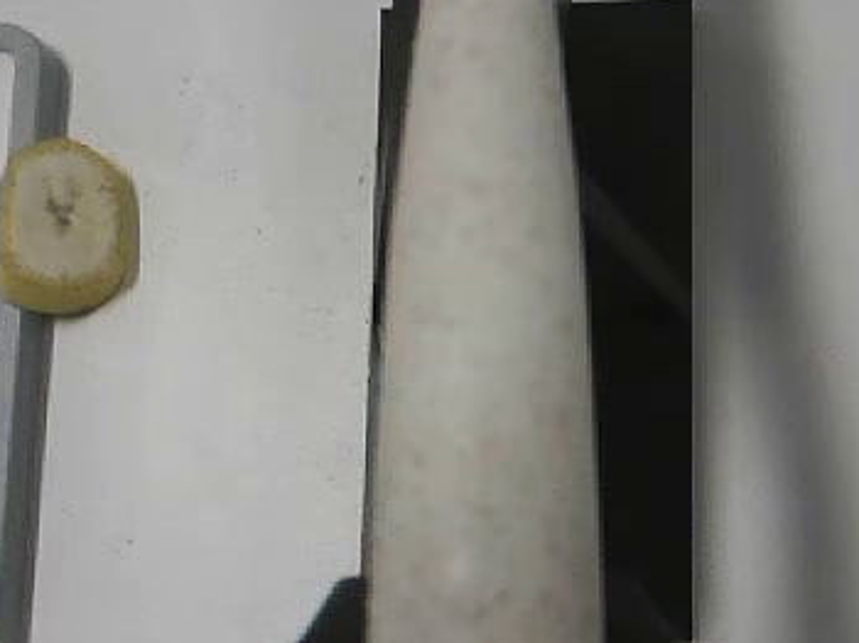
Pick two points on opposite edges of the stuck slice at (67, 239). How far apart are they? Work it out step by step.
True size: about 4.5 cm
Edges: (67, 138), (67, 312)
Size in pixels = 312 - 138 = 174 px
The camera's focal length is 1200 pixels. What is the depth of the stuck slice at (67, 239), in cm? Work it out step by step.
Distance = focal length * true size / size in pixels = 1200 * 4.5 / 174 = 31.0 cm
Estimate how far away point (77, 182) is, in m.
0.307
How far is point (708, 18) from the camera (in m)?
0.304
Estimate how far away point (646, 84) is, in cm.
29.9
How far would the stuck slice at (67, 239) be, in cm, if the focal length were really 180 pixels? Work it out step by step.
Distance = focal length * true size / size in pixels = 180 * 4.5 / 174 = 4.7 cm
